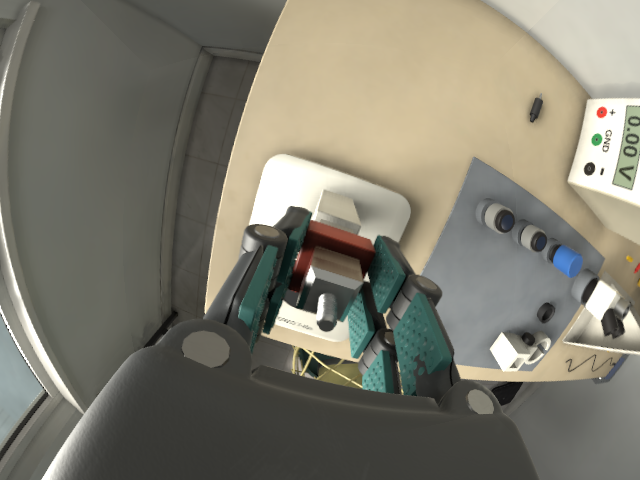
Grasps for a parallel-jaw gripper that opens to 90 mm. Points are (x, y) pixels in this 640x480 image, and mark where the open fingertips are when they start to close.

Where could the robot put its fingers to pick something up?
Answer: [[532, 319], [555, 303]]

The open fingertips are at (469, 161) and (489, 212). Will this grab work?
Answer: No

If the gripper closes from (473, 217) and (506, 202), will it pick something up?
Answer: Yes

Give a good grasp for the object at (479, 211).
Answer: [[482, 233], [498, 194]]

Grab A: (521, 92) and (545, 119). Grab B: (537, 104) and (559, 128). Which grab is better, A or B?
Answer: A

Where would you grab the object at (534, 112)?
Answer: [[526, 99], [541, 113]]

